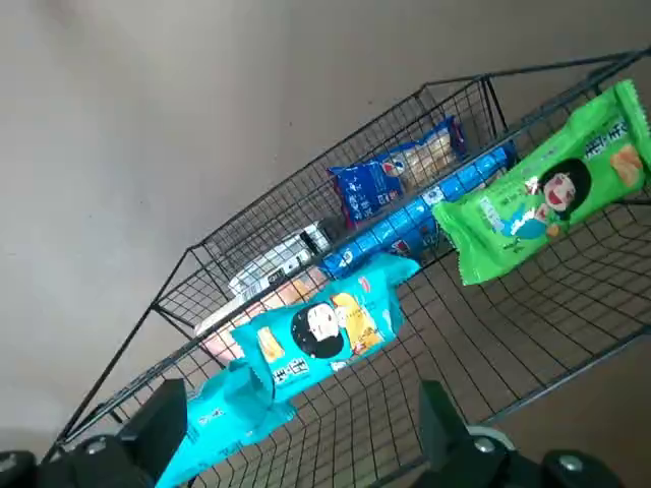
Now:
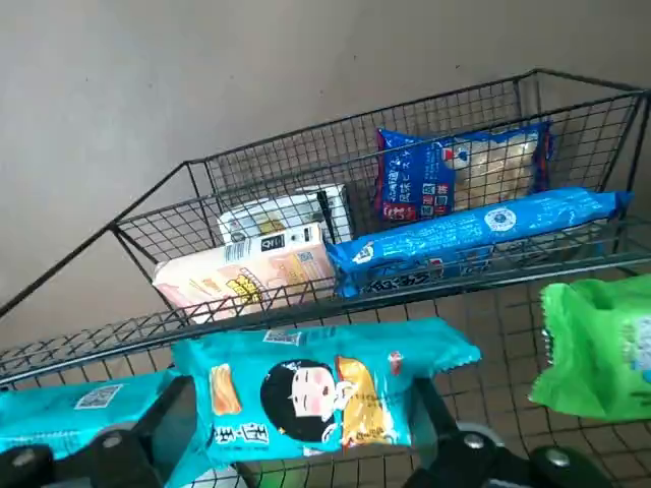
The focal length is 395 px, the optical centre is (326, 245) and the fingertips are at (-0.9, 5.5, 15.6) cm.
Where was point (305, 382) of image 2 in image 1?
[315, 316]
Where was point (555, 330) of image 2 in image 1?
[449, 229]
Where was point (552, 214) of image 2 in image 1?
[466, 177]
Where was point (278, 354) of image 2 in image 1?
[295, 307]
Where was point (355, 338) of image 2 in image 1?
[338, 280]
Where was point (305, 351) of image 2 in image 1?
[310, 299]
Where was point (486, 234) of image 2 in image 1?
[427, 208]
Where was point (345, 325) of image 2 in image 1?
[331, 279]
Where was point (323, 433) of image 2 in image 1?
[339, 348]
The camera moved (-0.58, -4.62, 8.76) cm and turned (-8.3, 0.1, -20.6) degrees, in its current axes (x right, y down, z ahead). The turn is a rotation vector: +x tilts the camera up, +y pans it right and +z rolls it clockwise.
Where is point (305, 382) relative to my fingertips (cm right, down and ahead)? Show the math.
Same point in image 1: (315, 316)
Lens distortion: small
Corrected for the turn = (315, 316) rotated by (8.3, -0.1, 20.6) degrees = (301, 251)
Disparity in y = 251 - 382 = -131 px
Pixels from centre = 251 - 245 = 6 px
Depth = (focal length * move down - pixels from centre * move ahead) / disparity = (395 * (-4.62) - 6 * 8.76) / (-131) = (-1824.9 - 52.56) / (-131) = -1877.46 / (-131) = 14.3 cm
Right of the camera = (x - centre x) * depth / focal length = (305 - 326) * 14.3 / 395 = -0.8 cm
Down from the camera = (y - centre y) * depth / focal length = (382 - 245) * 14.3 / 395 = 5.0 cm
From the fingertips = (right, down, depth) - fingertips = (-0.8, 5.0, 14.3) - (-0.9, 5.5, 15.6) = (0.1, -0.5, -1.3) cm
Would the fingertips close on that exact spot? yes
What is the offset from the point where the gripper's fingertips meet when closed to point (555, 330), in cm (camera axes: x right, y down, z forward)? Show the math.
Same point in image 1: (449, 229)
Lens distortion: small
Corrected for the turn = (449, 229) rotated by (8.3, -0.1, 20.6) degrees = (457, 217)
Disparity in y = 217 - 330 = -113 px
Pixels from centre = 217 - 245 = -28 px
Depth = (focal length * move down - pixels from centre * move ahead) / disparity = (395 * (-4.62) - (-28) * 8.76) / (-113) = (-1824.9 - (-245.28)) / (-113) = -1579.62 / (-113) = 14.0 cm
Right of the camera = (x - centre x) * depth / focal length = (555 - 326) * 14.0 / 395 = 8.1 cm
Down from the camera = (y - centre y) * depth / focal length = (330 - 245) * 14.0 / 395 = 3.0 cm
From the fingertips = (right, down, depth) - fingertips = (8.1, 3.0, 14.0) - (-0.9, 5.5, 15.6) = (9.0, -2.5, -1.6) cm
Would the fingertips close on that exact spot? no
